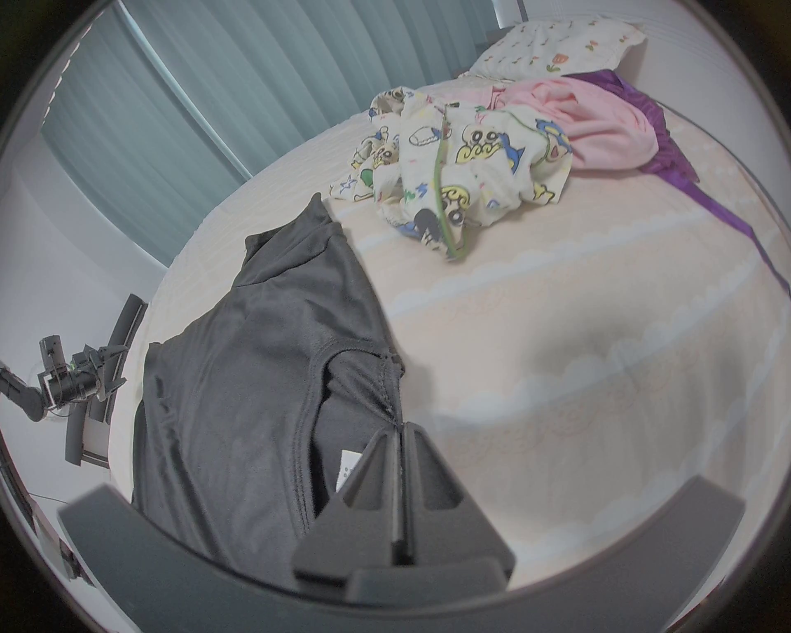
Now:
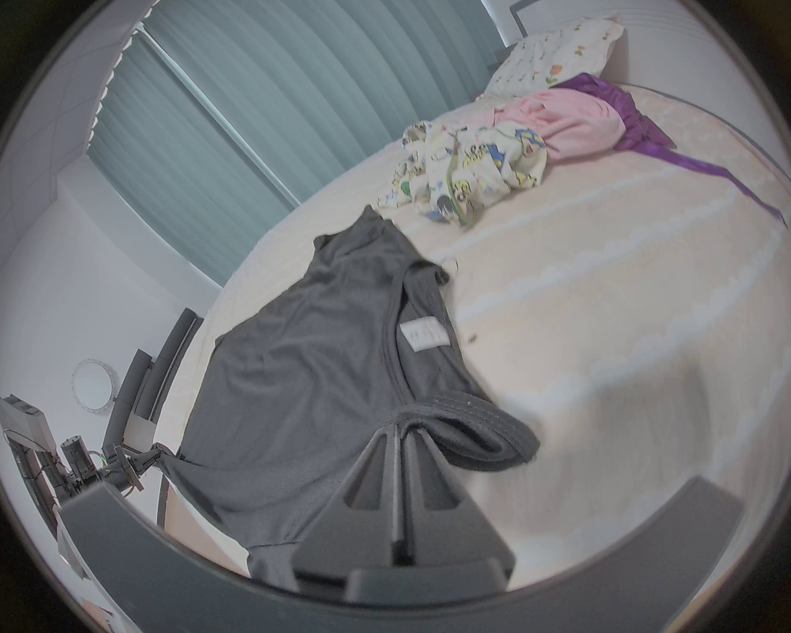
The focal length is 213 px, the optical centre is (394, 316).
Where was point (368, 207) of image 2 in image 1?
[317, 196]
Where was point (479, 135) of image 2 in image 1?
[483, 118]
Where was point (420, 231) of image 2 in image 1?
[383, 250]
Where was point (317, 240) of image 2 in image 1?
[248, 241]
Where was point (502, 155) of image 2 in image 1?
[517, 152]
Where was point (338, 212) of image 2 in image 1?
[285, 196]
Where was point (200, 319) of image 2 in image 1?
[145, 307]
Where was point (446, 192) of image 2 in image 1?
[432, 204]
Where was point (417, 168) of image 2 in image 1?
[385, 151]
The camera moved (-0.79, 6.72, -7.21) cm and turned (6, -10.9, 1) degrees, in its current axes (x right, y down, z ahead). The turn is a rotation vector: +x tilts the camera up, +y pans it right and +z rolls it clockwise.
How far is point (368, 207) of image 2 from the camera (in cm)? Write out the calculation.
Same point in image 1: (317, 196)
Lens distortion: too large to triangulate
Depth by eye ≈ 36.0 cm
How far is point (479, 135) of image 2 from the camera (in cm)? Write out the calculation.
Same point in image 1: (483, 118)
Lens distortion: too large to triangulate
Depth by eye ≈ 19.8 cm
